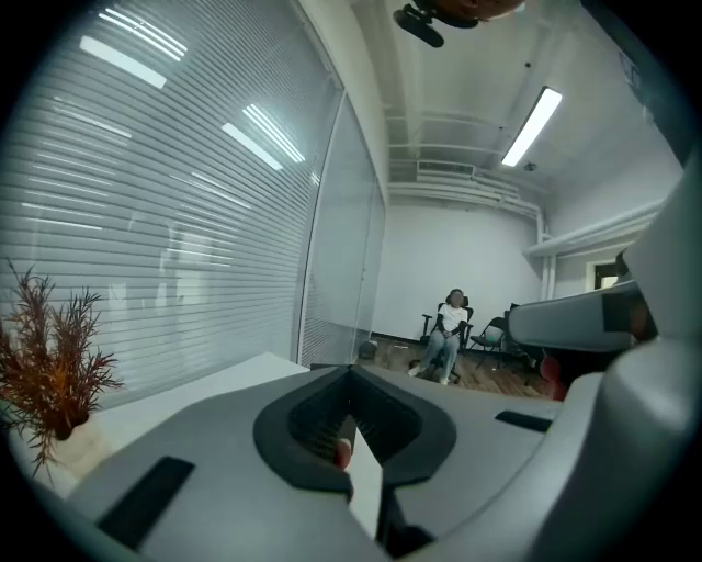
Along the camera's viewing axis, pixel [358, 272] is 1.6 metres out.
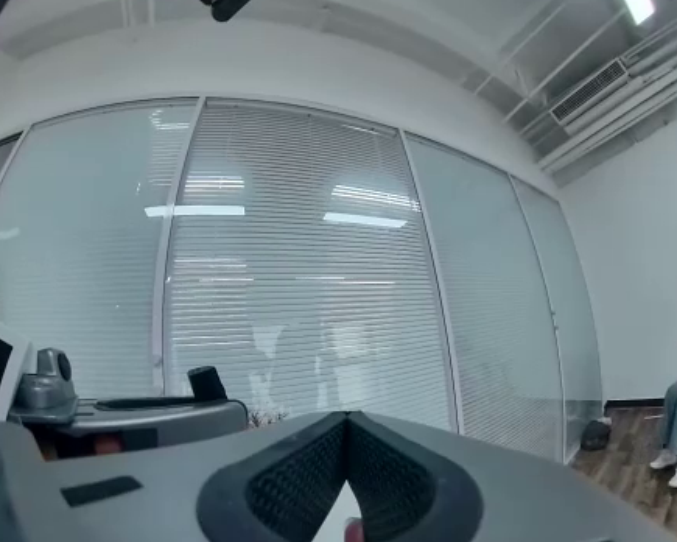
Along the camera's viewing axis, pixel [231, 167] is 0.9 metres out.
